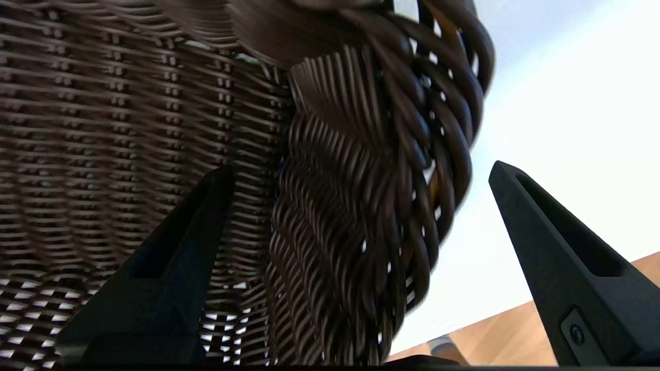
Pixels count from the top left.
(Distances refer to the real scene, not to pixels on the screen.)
Q: distance between point 605,332 and point 128,345? Answer: From point 605,332 to point 128,345 it is 4.1in.
In this picture, how far from the camera is point 146,295? Answer: Looking through the camera, point 146,295 is about 2.9in away.
Tell me the distance from the viewpoint to point 605,332. Answer: In this image, the depth of point 605,332 is roughly 2.8in.
Can you tell how far point 122,334 is from the camera? Answer: Seen from the camera, point 122,334 lies at a depth of 2.6in.
What depth does the camera see point 100,313 at? Answer: Relative to the camera, point 100,313 sits at a depth of 2.7in.
I want to know how far point 128,345 is from the camera. Answer: By my estimate, point 128,345 is 2.5in from the camera.
Tell me if point 602,332 is nearer to the camera than 1.3in. Answer yes or no. Answer: No
